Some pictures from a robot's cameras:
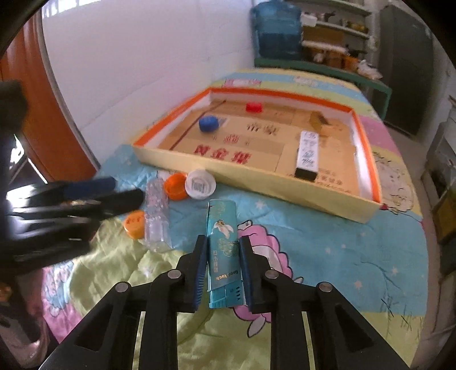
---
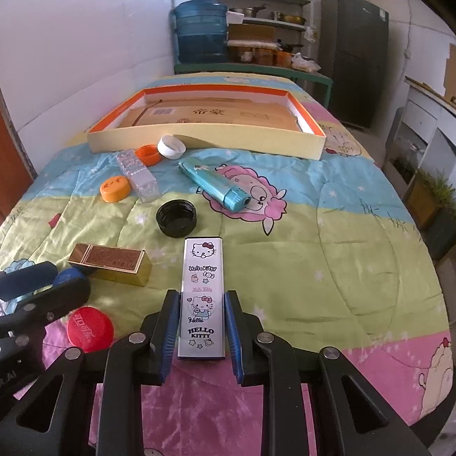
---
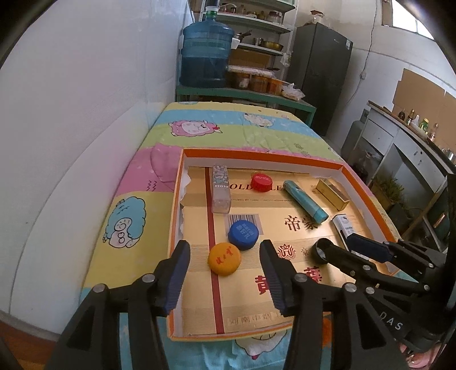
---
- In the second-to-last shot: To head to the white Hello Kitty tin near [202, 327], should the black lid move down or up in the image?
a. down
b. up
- a
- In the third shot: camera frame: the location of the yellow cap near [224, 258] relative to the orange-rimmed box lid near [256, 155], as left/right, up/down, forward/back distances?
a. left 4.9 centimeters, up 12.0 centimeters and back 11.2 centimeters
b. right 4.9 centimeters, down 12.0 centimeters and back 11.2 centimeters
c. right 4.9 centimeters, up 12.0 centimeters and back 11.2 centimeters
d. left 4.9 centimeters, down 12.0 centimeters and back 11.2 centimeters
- d
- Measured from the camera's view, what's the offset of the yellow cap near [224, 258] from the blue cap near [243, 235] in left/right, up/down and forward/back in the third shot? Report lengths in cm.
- Left 1.8 centimeters, down 1.8 centimeters and back 1.7 centimeters.
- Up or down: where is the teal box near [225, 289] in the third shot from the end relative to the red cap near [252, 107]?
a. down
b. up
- a
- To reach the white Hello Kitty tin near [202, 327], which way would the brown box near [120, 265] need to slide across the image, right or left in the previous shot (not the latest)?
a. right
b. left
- a
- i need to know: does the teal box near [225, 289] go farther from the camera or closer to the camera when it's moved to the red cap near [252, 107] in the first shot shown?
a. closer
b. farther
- b
